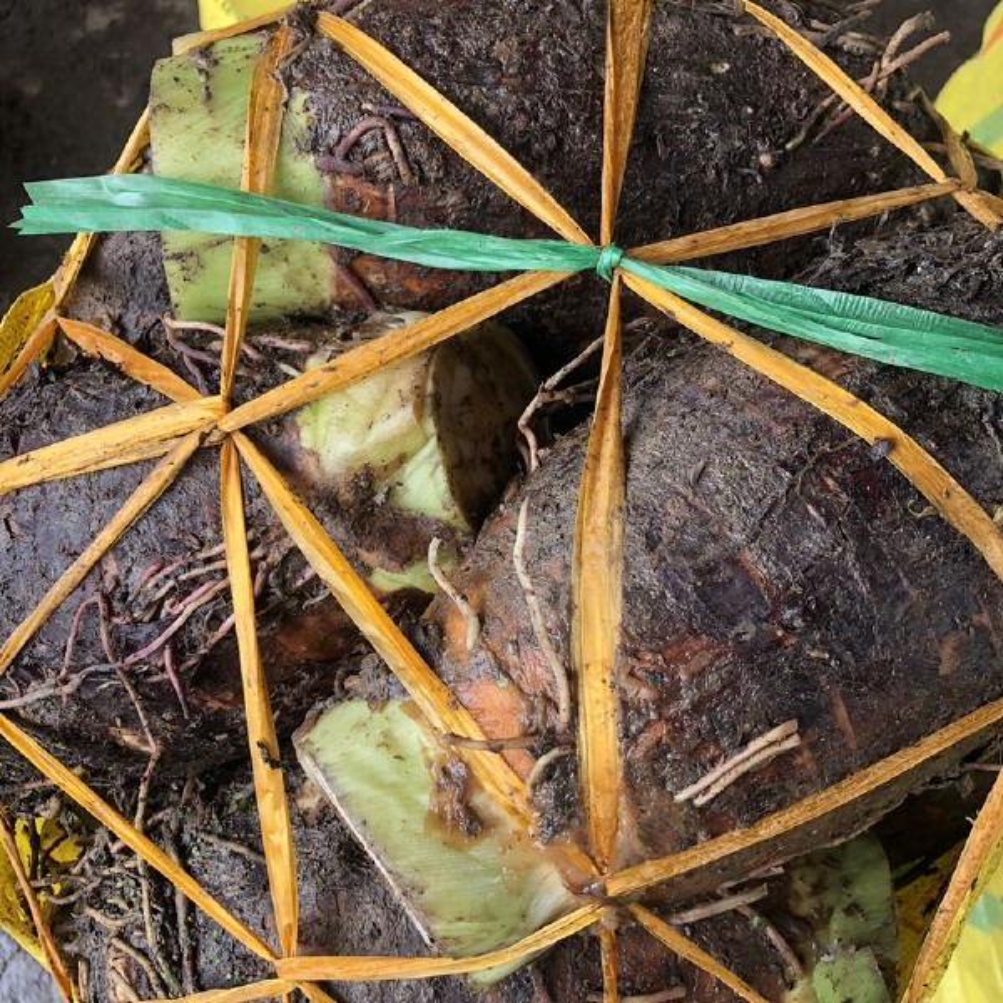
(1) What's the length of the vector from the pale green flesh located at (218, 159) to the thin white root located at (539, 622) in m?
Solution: 0.139 m
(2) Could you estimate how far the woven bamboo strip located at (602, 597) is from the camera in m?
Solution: 0.386 m
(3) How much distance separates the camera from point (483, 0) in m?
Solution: 0.438 m
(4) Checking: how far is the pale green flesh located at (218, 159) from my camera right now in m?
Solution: 0.435 m
